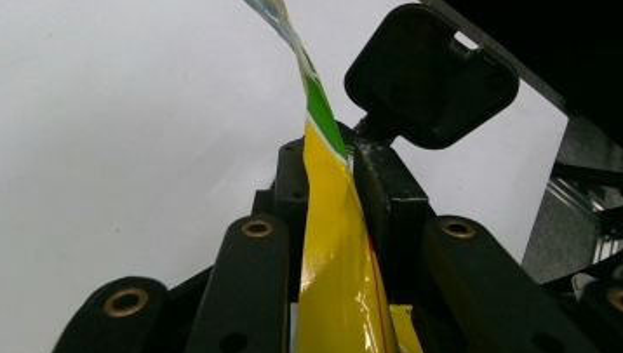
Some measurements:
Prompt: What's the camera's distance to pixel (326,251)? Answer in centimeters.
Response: approx. 8.3 cm

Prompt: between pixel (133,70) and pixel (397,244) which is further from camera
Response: pixel (133,70)

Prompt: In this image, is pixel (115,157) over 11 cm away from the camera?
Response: yes

